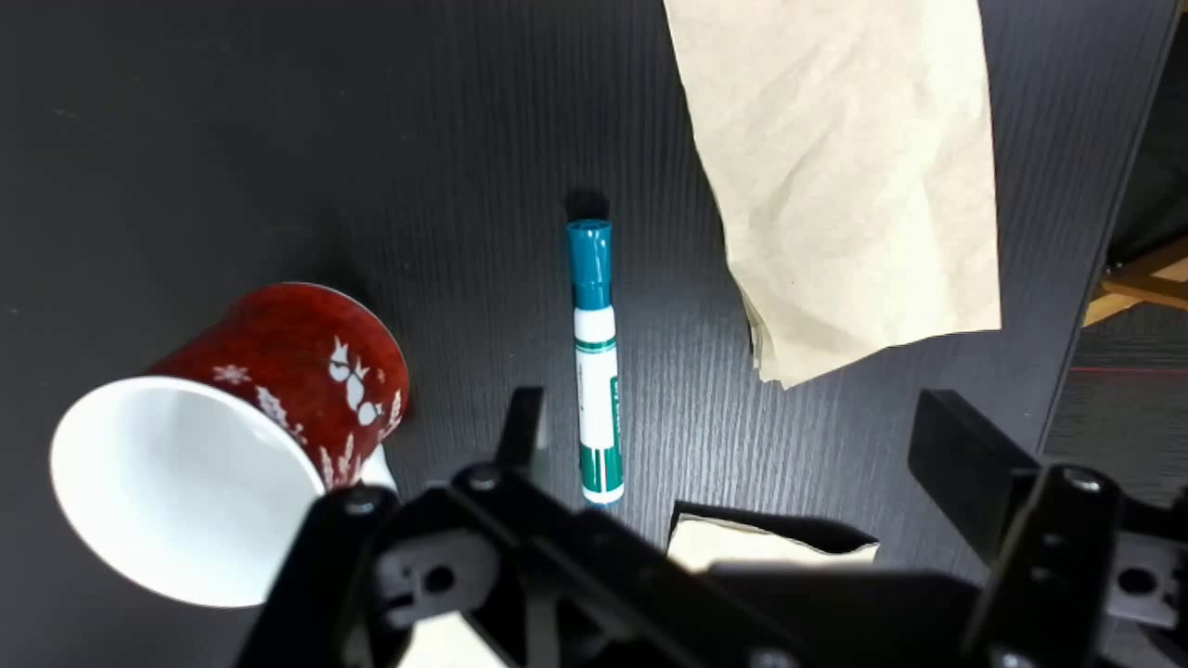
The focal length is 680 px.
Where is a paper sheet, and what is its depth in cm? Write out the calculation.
Pixel: (854, 204)
Edge pixels: (715, 197), (991, 135)
Size in pixels = √((991 - 715)² + (197 - 135)²) = 283 px
Physical size ≈ 10.7 cm
Depth = focal length × physical size / size in pixels = 680 × 10.7 / 283 = 25.7 cm
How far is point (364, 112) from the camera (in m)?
0.27
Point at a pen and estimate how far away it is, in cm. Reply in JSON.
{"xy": [596, 372], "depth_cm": 29.1}
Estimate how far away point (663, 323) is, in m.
0.30
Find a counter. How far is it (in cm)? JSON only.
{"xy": [445, 168], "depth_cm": 27.7}
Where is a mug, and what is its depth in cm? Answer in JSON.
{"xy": [302, 357], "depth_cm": 24.8}
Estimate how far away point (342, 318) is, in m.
0.28
